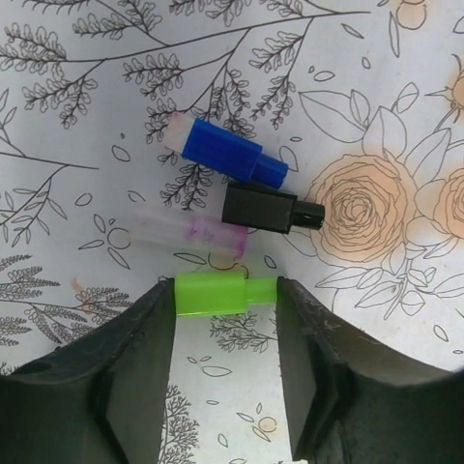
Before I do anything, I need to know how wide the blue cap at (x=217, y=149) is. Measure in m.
0.012 meters.
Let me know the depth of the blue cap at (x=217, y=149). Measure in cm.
12.8 centimeters.
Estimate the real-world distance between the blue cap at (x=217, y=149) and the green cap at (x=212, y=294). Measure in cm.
4.8 centimeters.
